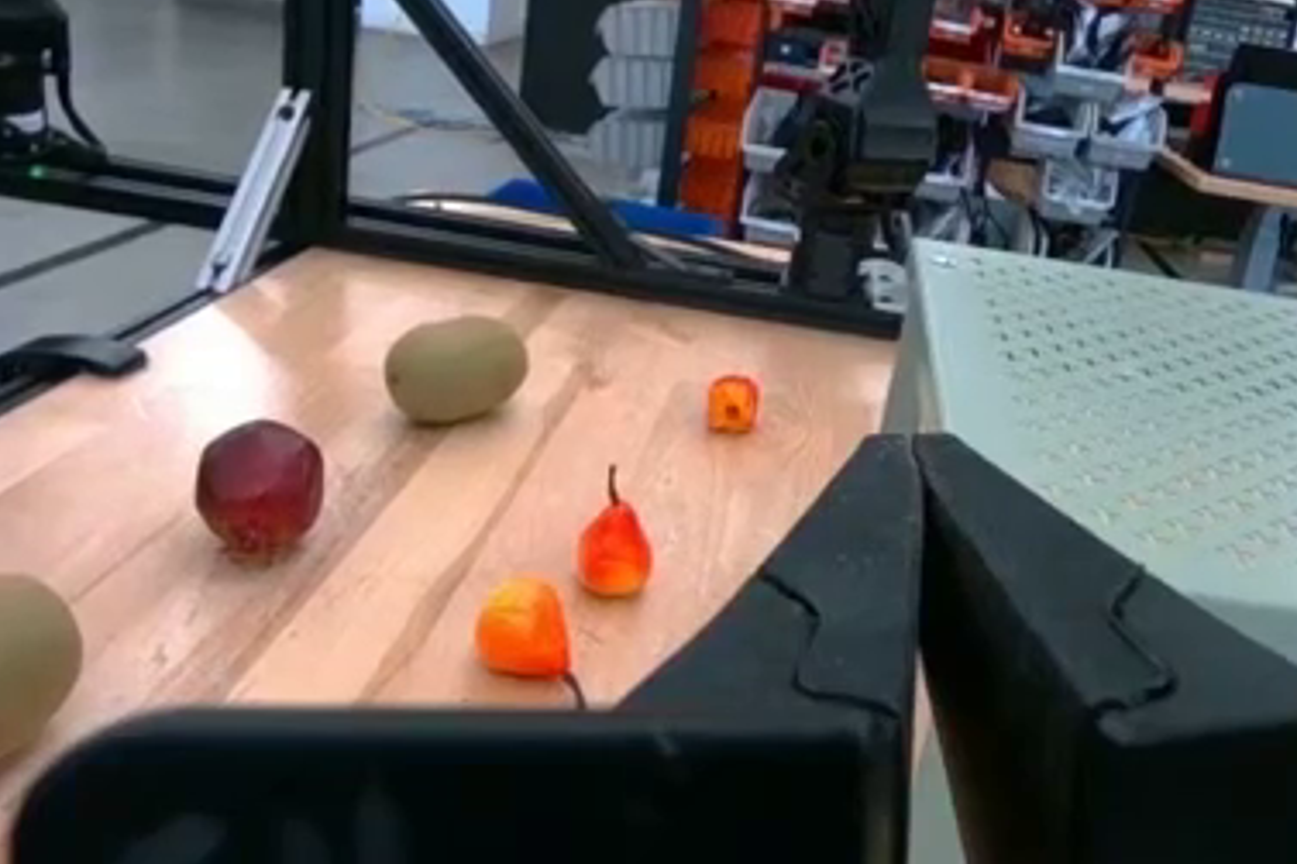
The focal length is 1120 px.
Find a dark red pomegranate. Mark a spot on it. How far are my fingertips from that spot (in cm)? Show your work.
Where the fingertips would meet: at (903, 478), depth ~ 10.9 cm
Dark red pomegranate: at (259, 473), depth ~ 40.7 cm
Ahead = object depth - fingertip depth = 40.7 - 10.9 = 29.8 cm
Right of the fingertips ~ -20.8 cm
Down from the fingertips ~ 4.9 cm
Straight-line distance = sqrt(ahead**2 + right**2 + down**2) = sqrt(29.8**2 + (-20.8)**2 + 4.9**2) = 36.7 cm
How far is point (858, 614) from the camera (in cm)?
6.8
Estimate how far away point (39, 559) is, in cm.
39.7
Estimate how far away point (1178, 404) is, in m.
0.287
